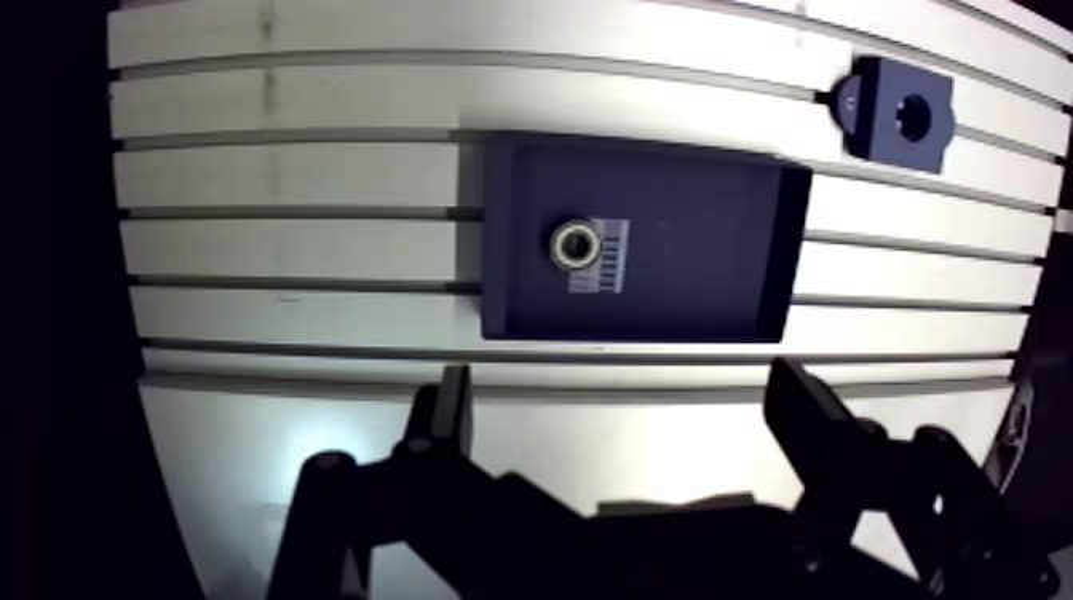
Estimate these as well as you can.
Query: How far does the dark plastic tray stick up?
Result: It's 30 mm tall.
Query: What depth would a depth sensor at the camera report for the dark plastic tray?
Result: It's roughly 397 mm from the lens.
